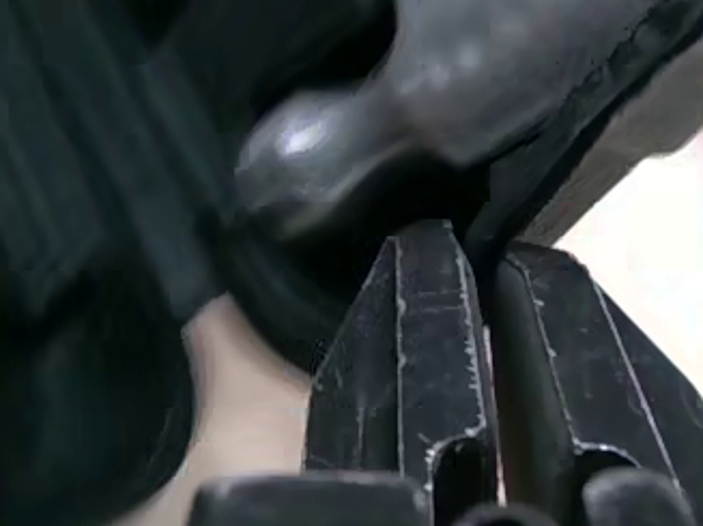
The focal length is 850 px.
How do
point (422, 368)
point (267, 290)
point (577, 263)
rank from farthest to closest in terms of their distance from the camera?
1. point (267, 290)
2. point (577, 263)
3. point (422, 368)

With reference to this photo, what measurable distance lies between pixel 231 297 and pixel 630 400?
95mm

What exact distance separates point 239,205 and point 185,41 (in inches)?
1.30

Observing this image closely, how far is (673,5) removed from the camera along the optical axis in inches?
3.22

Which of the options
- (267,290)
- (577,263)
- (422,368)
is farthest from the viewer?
(267,290)

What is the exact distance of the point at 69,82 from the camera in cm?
15.8

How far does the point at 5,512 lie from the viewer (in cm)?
12.0

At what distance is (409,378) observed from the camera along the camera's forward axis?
2.74 inches

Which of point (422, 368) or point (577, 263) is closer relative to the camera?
point (422, 368)

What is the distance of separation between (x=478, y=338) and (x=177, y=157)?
0.302 ft

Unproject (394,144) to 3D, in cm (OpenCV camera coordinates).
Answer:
(0.6, -1.6, 11.5)

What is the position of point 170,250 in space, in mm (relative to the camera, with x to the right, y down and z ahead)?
(-31, -2, 151)

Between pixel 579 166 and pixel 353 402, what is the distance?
0.04m

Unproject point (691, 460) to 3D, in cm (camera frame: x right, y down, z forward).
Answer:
(2.6, 1.5, 6.4)

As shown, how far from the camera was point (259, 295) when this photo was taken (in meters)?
0.15

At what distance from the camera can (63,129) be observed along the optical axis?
0.505ft

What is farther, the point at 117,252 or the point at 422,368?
the point at 117,252

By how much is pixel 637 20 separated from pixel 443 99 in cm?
2.6

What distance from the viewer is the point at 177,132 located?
0.15m

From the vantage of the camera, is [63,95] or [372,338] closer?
[372,338]

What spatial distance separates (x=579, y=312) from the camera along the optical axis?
8.0 centimetres

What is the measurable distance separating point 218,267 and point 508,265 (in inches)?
2.74

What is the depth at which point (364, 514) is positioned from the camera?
61 mm
